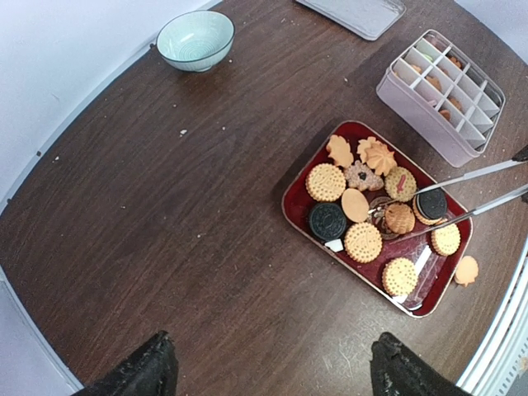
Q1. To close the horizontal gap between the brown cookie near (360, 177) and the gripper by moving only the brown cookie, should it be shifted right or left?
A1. Left.

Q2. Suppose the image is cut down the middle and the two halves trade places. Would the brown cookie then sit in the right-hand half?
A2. No.

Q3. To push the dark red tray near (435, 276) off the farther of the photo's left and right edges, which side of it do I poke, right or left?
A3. Right.

